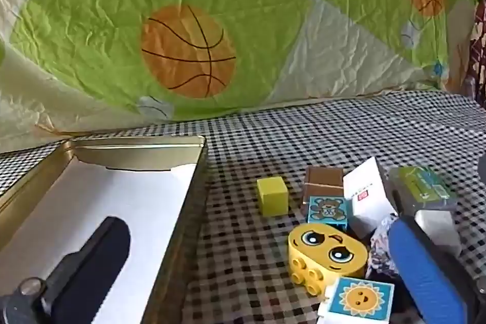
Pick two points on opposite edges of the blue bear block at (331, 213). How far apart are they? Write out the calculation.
Actual span: about 3.3 cm
Opposite edges: (308, 211), (348, 215)
Apparent span = sqrt((348 - 308)^2 + (215 - 211)^2) = 40 px
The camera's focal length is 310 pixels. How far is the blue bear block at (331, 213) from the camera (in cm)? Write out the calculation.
Distance = focal length * actual span / apparent span = 310 * 3.3 / 40 = 25.6 cm
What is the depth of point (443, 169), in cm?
35.2
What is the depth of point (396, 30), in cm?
61.3
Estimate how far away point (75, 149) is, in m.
0.365
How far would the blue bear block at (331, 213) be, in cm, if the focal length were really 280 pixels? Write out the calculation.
Distance = focal length * actual span / apparent span = 280 * 3.3 / 40 = 23.1 cm
